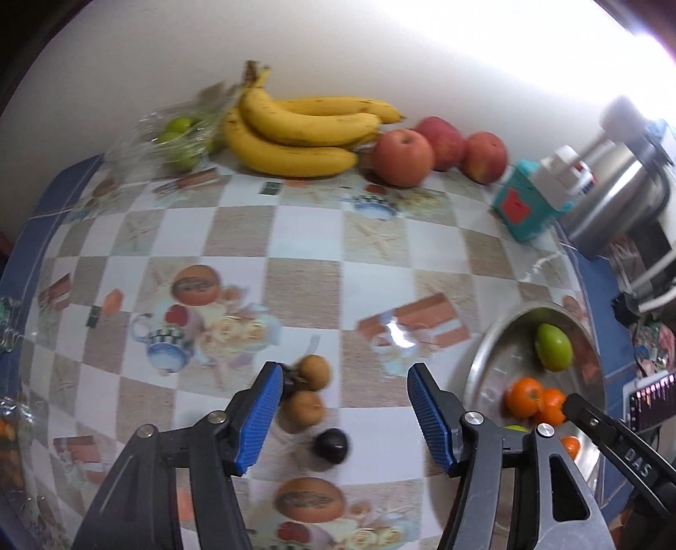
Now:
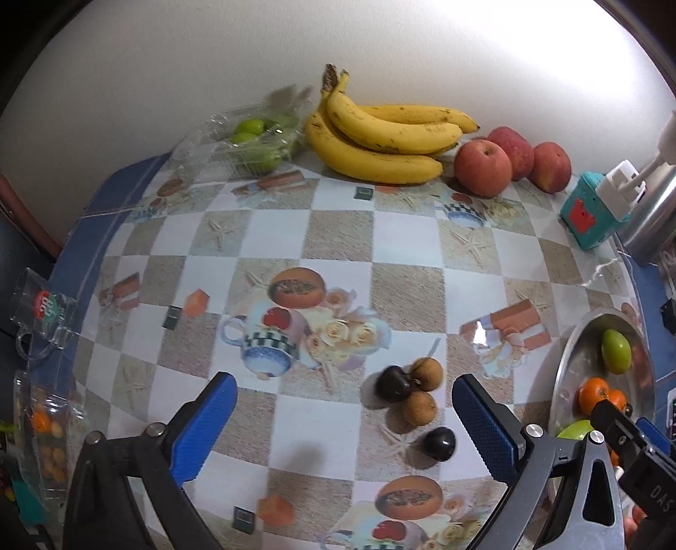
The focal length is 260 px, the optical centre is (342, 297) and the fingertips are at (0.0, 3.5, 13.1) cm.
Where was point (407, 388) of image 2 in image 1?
[290, 386]
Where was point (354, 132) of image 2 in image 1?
[265, 127]
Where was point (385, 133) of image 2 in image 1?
[294, 126]
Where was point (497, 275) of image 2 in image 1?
[404, 267]
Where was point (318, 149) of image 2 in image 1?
[232, 145]
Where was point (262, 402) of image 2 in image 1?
[164, 397]
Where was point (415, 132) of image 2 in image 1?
[325, 123]
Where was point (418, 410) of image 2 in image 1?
[302, 410]
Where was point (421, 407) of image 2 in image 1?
[305, 407]
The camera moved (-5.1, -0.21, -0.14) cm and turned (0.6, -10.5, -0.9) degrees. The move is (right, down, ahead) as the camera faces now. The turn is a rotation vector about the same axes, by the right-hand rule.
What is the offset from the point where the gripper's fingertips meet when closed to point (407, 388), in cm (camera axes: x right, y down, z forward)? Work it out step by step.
Same point in image 1: (290, 386)
Lens distortion: too large to triangulate
Depth ≈ 17.1 cm
Right of the camera ≈ 4.6 cm
Down from the camera ≈ 6.3 cm
From the fingertips = (right, down, depth) - fingertips = (4.6, 6.3, 17.1) - (0.0, 3.5, 13.1) = (4.6, 2.8, 4.0) cm
Is that point where the fingertips would close? no
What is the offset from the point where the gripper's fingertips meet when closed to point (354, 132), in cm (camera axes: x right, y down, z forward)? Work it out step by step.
Same point in image 1: (265, 127)
Lens distortion: too large to triangulate
Depth ≈ 24.3 cm
Right of the camera ≈ 1.3 cm
Down from the camera ≈ -18.1 cm
From the fingertips = (right, down, depth) - fingertips = (1.3, -18.1, 24.3) - (0.0, 3.5, 13.1) = (1.3, -21.6, 11.2) cm
Is that point where the fingertips would close? no
